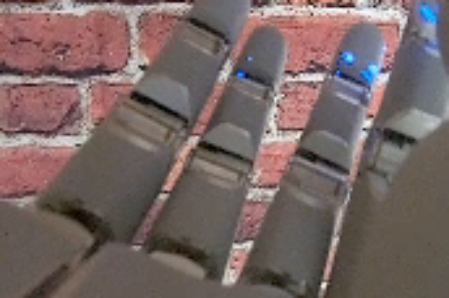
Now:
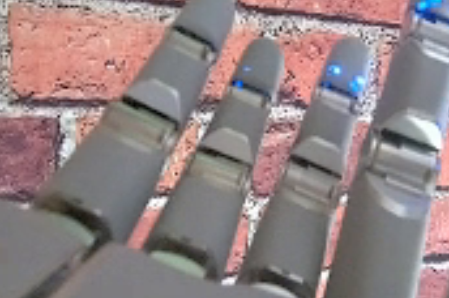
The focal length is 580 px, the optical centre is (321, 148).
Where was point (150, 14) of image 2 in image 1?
out of view
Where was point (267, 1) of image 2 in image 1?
out of view
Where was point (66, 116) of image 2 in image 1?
out of view
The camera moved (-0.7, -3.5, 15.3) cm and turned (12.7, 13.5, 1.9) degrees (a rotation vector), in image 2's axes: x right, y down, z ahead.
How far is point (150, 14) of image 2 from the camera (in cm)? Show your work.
In image 1: out of view, so can't triangulate
Depth by eye ~ 42.3 cm
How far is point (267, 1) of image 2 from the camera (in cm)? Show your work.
In image 1: out of view, so can't triangulate
Depth by eye ~ 45.4 cm
